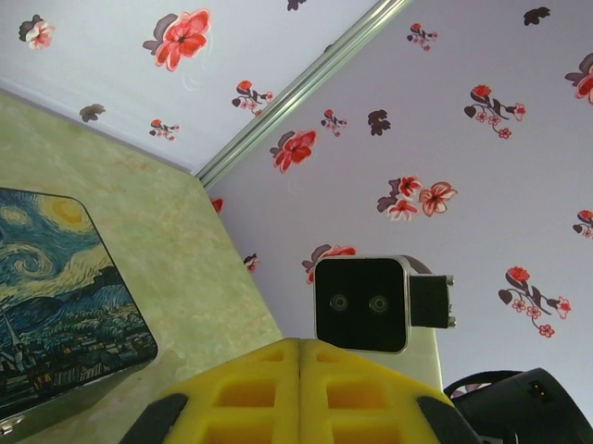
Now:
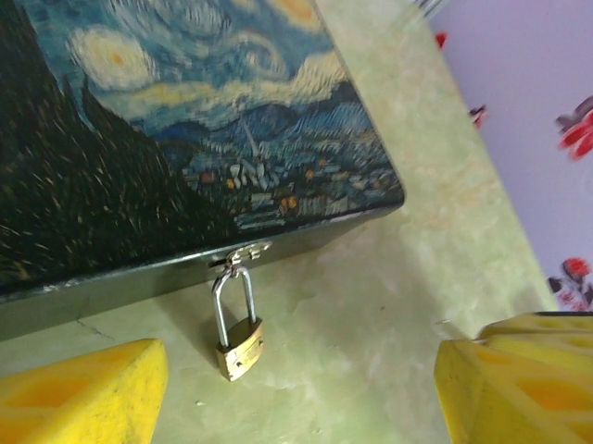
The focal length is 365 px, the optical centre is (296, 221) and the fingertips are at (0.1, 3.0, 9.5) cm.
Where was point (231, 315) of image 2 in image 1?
out of view
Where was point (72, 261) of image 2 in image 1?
out of view
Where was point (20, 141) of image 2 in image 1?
out of view
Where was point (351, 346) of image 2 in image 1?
out of view
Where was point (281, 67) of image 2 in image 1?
[47, 267]
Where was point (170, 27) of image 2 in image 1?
out of view
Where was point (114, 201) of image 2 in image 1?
out of view
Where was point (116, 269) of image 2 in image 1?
out of view
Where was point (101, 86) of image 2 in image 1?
out of view
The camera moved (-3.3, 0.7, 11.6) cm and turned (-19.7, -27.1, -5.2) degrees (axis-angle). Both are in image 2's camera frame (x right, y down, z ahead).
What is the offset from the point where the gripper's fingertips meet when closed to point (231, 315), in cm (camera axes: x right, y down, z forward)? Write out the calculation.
Same point in image 1: out of view, so can't triangulate
Depth ≈ 22.7 cm
Right of the camera = (x − centre x) × depth / focal length = (231 − 296) × 22.7 / 365 = -4.0 cm
Down from the camera = (y − centre y) × depth / focal length = (315 − 221) × 22.7 / 365 = 5.8 cm
From the fingertips = (right, down, depth) − fingertips = (-4.0, 5.8, 22.7) − (0.1, 3.0, 9.5) = (-4.1, 2.8, 13.2) cm
Between the fingers? no
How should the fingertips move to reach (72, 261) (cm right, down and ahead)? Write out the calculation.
Same point in image 1: out of view, so can't triangulate
Depth ≈ 11.3 cm
Right of the camera = (x − centre x) × depth / focal length = (72 − 296) × 11.3 / 365 = -6.9 cm
Down from the camera = (y − centre y) × depth / focal length = (261 − 221) × 11.3 / 365 = 1.2 cm
From the fingertips = (right, down, depth) − fingertips = (-6.9, 1.2, 11.3) − (0.1, 3.0, 9.5) = (-7.0, -1.8, 1.8) cm
Between the fingers? no
